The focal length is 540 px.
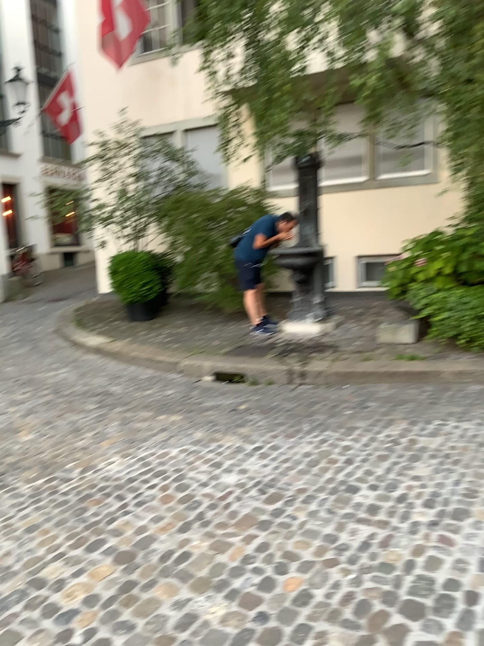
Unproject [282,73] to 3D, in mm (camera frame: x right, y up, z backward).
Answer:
(320, 2013, -4371)

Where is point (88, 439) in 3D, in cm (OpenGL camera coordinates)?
(-112, -85, -389)

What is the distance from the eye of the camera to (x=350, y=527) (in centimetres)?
259

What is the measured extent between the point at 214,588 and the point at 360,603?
0.59 meters

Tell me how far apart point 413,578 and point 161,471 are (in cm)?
164

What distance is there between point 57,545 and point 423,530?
1.75 m

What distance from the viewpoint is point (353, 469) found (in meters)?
3.19

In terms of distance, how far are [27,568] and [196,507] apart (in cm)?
86

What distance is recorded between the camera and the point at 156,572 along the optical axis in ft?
7.72

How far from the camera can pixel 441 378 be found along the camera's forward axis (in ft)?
15.9

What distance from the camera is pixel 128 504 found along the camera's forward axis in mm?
2939

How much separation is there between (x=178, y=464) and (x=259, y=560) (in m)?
1.14

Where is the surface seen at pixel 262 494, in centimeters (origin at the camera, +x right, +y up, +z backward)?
(11, -96, -296)

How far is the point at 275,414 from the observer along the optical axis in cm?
428

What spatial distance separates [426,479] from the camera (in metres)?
3.00

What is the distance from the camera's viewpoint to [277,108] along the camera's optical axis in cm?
483

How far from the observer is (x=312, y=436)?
147 inches
